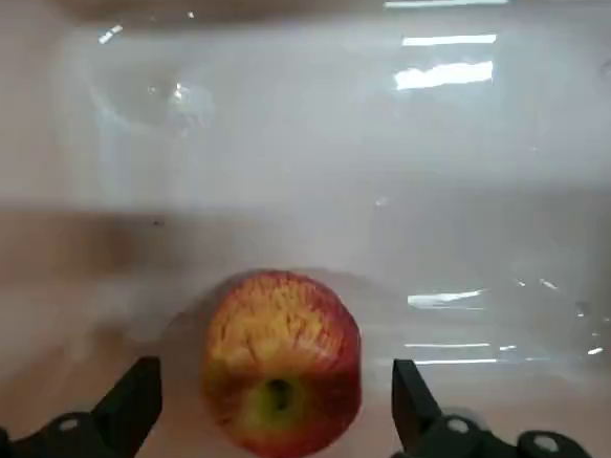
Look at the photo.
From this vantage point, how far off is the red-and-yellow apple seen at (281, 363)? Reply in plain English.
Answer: Roughly 0.141 m.
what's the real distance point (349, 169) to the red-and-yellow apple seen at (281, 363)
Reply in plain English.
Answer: Just about 0.094 m.
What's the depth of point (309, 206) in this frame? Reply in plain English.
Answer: Around 0.194 m.
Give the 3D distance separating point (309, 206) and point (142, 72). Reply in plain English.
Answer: Around 0.097 m.
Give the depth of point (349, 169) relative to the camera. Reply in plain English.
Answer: Maybe 0.191 m.
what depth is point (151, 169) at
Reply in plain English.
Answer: Point (151, 169) sits about 0.191 m away.
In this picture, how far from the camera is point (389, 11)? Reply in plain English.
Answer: Estimated at 0.177 m.
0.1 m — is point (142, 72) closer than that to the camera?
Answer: no
